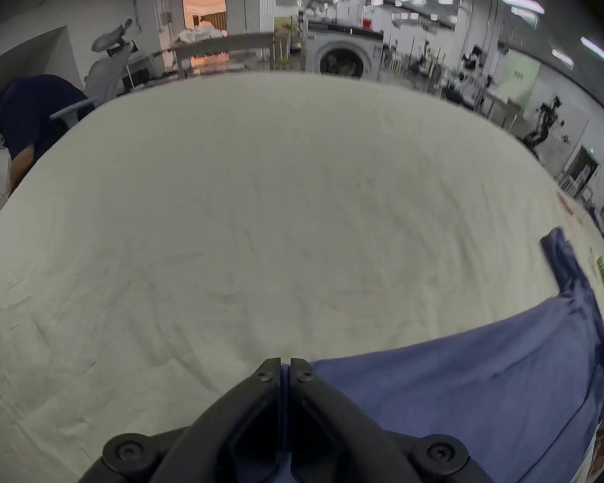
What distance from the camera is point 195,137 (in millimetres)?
291

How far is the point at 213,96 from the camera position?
43.7cm

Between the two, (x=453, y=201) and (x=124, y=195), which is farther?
(x=453, y=201)

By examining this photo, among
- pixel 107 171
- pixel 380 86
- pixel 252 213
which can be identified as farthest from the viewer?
pixel 380 86

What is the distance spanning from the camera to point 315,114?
0.363 m

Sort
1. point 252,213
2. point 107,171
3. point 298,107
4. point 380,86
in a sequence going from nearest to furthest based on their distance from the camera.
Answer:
point 252,213, point 107,171, point 298,107, point 380,86

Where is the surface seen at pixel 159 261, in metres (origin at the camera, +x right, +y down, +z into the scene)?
(-0.127, 0.016, 0.170)

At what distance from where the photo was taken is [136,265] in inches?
6.51

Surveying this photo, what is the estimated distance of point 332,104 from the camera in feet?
1.341

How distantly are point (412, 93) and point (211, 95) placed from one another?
68.9cm

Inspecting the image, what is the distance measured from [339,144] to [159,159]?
0.251 m

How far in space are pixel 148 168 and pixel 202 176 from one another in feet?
0.313

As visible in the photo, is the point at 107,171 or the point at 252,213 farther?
the point at 107,171

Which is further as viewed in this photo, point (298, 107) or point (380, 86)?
point (380, 86)

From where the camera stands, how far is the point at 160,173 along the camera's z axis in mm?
235

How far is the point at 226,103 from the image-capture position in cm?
39.4

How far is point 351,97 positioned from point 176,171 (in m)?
0.445

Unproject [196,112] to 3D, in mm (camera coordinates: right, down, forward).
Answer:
(-203, -265, 365)

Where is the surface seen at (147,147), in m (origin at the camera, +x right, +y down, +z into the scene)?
(-0.242, -0.159, 0.280)

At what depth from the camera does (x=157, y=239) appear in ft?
0.594

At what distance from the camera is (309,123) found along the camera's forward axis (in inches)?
13.13

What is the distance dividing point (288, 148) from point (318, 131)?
75mm

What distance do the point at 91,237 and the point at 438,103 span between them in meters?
1.027
